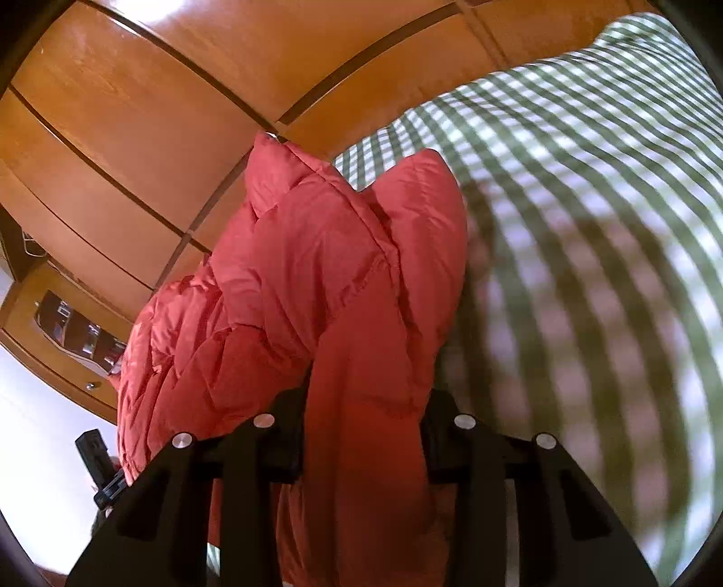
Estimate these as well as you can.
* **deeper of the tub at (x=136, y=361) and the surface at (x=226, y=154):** no tub in view
* **3D distance between the surface at (x=473, y=94) and the surface at (x=202, y=133) (metres):** 0.47
* **checked bedspread visible:** true
